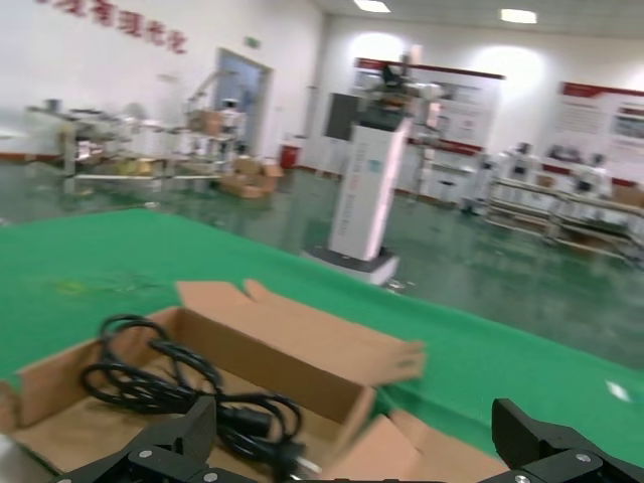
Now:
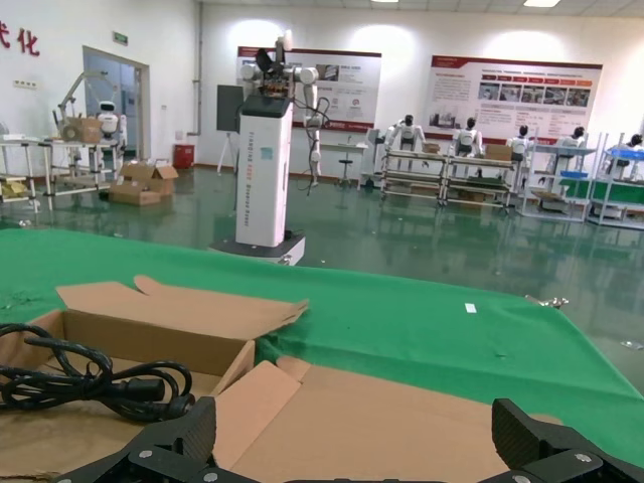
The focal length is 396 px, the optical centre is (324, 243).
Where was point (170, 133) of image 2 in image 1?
[280, 133]
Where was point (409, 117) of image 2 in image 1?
[525, 145]
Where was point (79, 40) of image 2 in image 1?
[218, 42]
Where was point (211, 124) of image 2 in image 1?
[319, 129]
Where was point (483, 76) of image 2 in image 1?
[621, 110]
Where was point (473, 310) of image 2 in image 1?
[619, 393]
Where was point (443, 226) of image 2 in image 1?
[545, 268]
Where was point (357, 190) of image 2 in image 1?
[455, 214]
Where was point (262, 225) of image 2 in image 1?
[357, 237]
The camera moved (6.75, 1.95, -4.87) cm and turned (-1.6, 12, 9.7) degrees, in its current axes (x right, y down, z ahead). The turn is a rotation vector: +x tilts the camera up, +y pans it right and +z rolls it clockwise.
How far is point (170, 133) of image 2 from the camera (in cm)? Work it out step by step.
Same point in image 1: (280, 133)
Lens distortion: small
Corrected for the turn = (280, 133) rotated by (1.6, -12, -9.7) degrees = (172, 132)
Shift in x = 172 - 170 = 2 px, too small to triangulate
Depth ≈ 667.6 cm
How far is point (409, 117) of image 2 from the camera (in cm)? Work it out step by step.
Same point in image 1: (525, 145)
Lens distortion: small
Corrected for the turn = (525, 145) rotated by (1.6, -12, -9.7) degrees = (413, 117)
Shift in x = 413 - 409 = 4 px, too small to triangulate
Depth ≈ 610.6 cm
